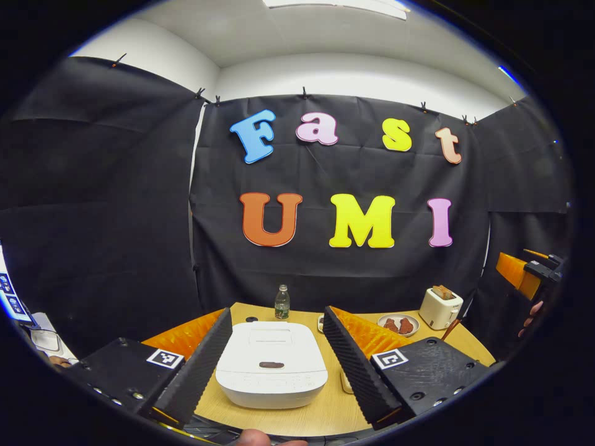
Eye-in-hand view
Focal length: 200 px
The distance between the lens and pixel 392,181 is 916 mm.
The distance between the lens and pixel 362,285 is 906 mm.
The distance between the lens and pixel 232,241 is 965 mm.
